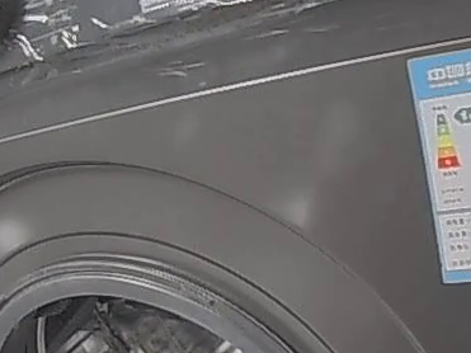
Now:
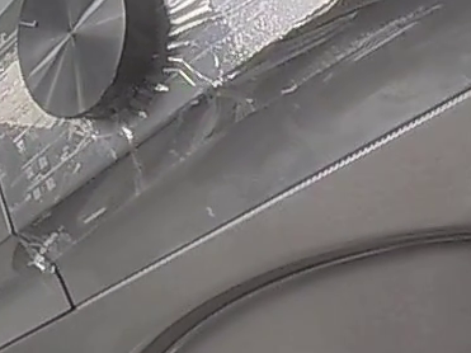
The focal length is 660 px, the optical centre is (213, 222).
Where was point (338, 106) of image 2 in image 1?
[103, 87]
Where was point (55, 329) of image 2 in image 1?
out of view
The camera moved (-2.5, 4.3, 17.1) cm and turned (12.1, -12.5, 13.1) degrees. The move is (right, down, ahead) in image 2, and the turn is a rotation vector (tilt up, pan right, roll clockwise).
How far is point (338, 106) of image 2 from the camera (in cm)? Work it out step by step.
Same point in image 1: (103, 87)
Lens distortion: small
Corrected for the turn = (103, 87) rotated by (-12.1, 12.5, -13.1) degrees = (237, 240)
Disparity in y = 240 - 106 = 134 px
Pixels from centre = 240 - 222 = 18 px
Depth = (focal length * move down - pixels from centre * move ahead) / disparity = (660 * 4.3 - 18 * 17.1) / 134 = (2838 - 307.8) / 134 = 2530.2 / 134 = 18.9 cm
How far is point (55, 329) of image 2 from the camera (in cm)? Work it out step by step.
Same point in image 1: out of view, so can't triangulate
Estimated depth ≈ 29.1 cm
